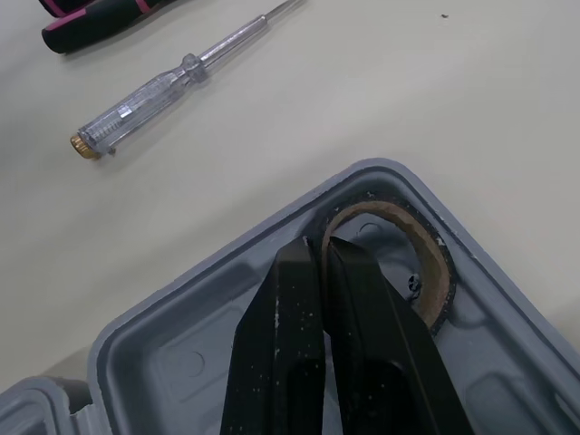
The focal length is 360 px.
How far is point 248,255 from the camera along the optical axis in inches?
4.47

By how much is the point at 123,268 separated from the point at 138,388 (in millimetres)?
52

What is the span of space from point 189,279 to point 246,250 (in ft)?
0.066

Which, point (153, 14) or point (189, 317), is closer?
point (189, 317)

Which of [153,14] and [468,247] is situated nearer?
[468,247]

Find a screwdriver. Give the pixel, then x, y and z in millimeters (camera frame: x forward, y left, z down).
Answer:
(144, 103), at (166, 68, -56)

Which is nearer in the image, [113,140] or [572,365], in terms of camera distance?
[572,365]

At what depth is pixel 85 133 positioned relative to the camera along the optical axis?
0.524 ft

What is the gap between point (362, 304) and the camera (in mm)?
66

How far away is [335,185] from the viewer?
109 millimetres

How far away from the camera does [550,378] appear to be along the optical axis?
87 mm

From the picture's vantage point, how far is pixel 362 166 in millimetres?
109

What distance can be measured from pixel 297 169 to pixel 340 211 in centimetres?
4.5

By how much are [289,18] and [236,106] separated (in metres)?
0.058

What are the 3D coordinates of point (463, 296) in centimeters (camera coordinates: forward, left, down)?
(10.1, -5.0, 2.2)

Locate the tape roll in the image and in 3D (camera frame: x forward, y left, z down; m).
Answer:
[435, 262], at (0.098, -0.041, 0.011)

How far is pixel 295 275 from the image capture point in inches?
2.83

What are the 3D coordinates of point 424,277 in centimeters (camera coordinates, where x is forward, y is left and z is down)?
(10.3, -4.0, 1.7)

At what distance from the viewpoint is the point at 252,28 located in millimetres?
178
